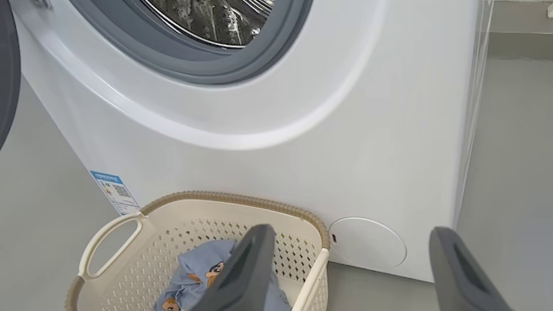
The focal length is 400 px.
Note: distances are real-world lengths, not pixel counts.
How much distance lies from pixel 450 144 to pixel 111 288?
432mm

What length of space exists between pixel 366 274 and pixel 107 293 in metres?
0.33

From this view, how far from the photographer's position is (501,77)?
86.5 centimetres

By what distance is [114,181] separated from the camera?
26.26 inches

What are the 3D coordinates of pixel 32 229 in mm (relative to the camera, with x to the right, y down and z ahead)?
(-451, 139, 801)

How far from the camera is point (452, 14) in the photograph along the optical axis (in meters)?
0.27

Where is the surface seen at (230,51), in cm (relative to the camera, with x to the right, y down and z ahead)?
(-5.0, -11.7, 46.2)

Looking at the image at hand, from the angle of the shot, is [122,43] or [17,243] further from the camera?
[17,243]

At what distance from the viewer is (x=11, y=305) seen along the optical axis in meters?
0.66

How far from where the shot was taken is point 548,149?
2.138 feet

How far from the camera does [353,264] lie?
54.0 centimetres

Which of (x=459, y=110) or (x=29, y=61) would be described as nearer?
(x=459, y=110)

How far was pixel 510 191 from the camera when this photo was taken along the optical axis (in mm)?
593

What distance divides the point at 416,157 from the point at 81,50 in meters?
0.42

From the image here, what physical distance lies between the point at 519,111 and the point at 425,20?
60.7 cm

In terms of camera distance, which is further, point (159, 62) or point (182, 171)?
point (182, 171)

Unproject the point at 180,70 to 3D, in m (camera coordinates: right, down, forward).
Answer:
(-0.106, -0.095, 0.469)

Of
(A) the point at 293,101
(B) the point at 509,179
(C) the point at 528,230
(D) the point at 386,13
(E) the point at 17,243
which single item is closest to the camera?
(D) the point at 386,13

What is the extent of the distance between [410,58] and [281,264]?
0.35 meters

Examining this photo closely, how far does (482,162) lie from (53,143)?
0.99m

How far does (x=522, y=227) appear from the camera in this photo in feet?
1.76

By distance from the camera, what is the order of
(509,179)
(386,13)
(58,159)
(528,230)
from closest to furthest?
(386,13) → (528,230) → (509,179) → (58,159)

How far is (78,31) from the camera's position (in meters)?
0.50
